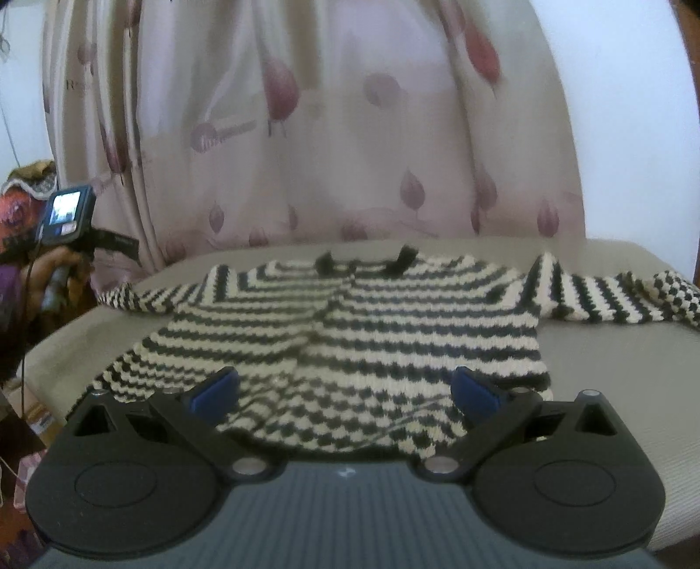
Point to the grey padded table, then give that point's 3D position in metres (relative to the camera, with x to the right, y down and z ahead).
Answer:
(613, 372), at (0.246, 0.074, 0.226)

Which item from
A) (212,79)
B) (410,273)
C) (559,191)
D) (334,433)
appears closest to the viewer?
(334,433)

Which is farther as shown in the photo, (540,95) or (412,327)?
(540,95)

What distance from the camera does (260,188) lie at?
754 millimetres

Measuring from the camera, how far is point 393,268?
1.645 ft

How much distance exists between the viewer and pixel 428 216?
2.241 ft

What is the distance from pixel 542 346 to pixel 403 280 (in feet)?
0.720

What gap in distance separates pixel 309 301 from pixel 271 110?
1.419 feet

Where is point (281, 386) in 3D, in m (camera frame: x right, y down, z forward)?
(-0.061, 0.082, 0.276)

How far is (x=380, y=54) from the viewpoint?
54.1cm

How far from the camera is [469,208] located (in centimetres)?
64.7

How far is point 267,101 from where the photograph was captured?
1.896ft

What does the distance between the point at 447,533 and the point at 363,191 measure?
0.701 meters

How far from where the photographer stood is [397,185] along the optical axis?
67.0 cm

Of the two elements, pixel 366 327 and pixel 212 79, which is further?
pixel 212 79

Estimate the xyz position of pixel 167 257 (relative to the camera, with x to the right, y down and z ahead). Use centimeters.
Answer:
(-54.6, -10.7, 86.0)

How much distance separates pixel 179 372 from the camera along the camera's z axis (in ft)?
1.021

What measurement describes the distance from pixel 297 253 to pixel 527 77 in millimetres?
623
